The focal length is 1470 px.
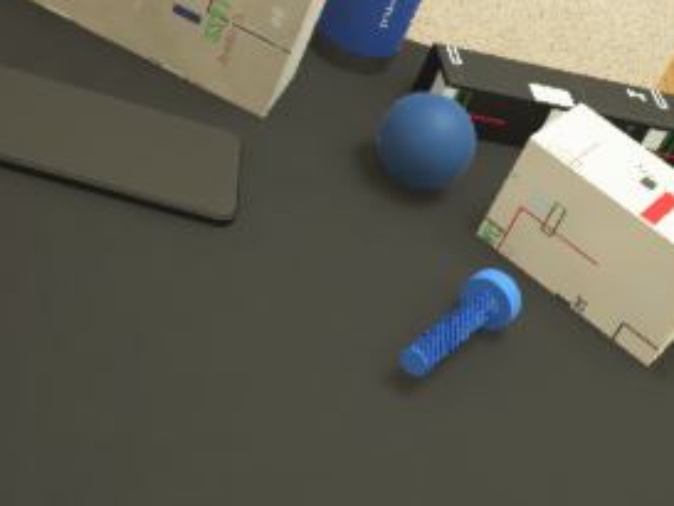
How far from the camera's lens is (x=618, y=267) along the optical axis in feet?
2.638

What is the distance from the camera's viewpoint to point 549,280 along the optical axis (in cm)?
83.4

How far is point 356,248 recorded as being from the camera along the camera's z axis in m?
0.803

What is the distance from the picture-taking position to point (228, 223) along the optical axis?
0.774 metres

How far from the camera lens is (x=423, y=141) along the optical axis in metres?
0.824

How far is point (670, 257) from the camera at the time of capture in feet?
2.570

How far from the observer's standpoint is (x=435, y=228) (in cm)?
84.2
